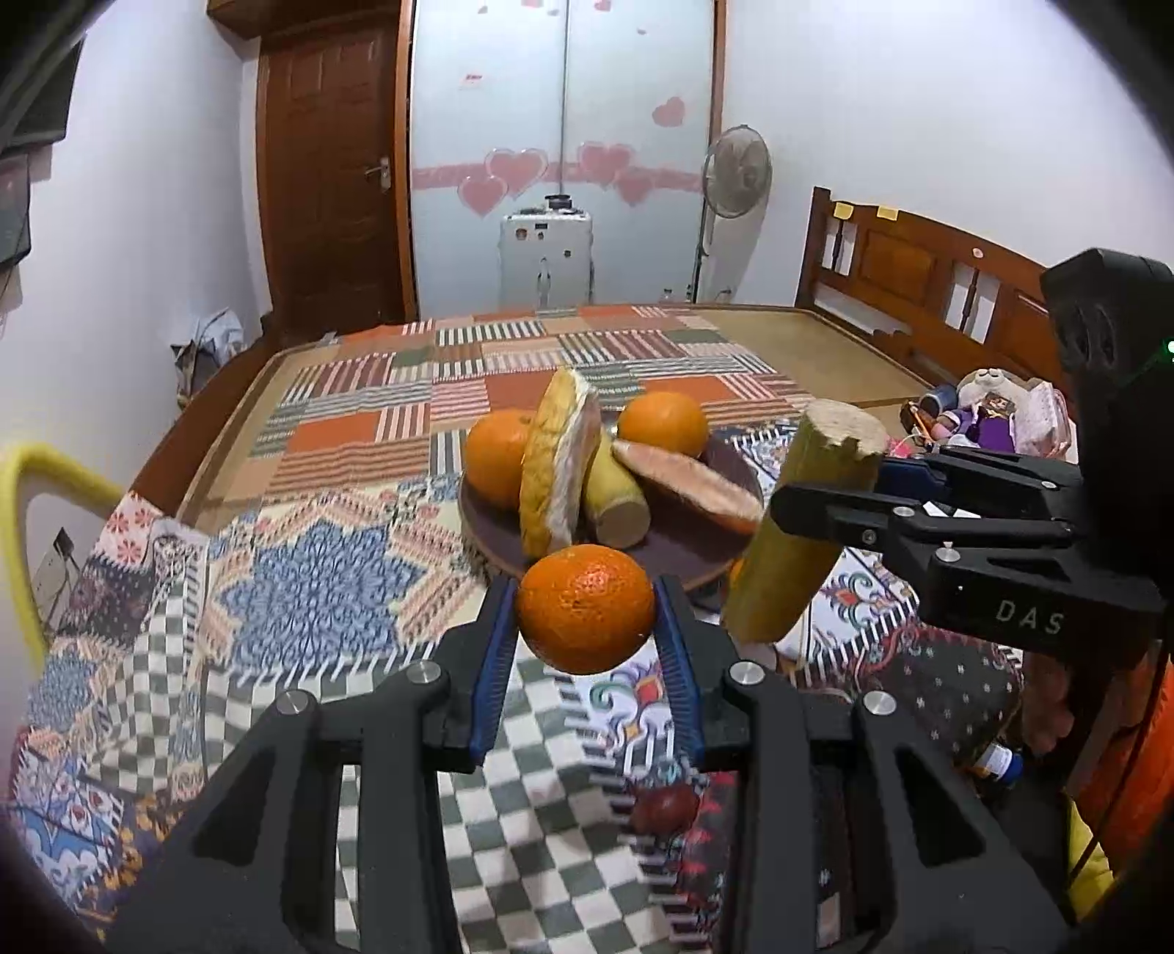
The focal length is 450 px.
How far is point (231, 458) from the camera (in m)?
0.653
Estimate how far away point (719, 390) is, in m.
0.893
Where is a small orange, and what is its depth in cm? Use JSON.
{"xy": [585, 604], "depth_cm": 10.4}
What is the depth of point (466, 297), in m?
1.969
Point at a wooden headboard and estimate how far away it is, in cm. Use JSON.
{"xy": [931, 276], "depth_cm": 98.8}
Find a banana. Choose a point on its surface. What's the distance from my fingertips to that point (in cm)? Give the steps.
Where the fingertips would meet: at (587, 591), depth ≈ 13.1 cm
Banana: at (613, 498), depth ≈ 24.8 cm
Forward = object depth - fingertip depth = 24.8 - 13.1 = 11.7 cm
Right of the fingertips ≈ 1.4 cm
Down from the fingertips ≈ -2.1 cm
Straight-line distance = √(forward² + right² + down²) = √(11.7² + 1.4² + (-2.1)²) = 12.0 cm
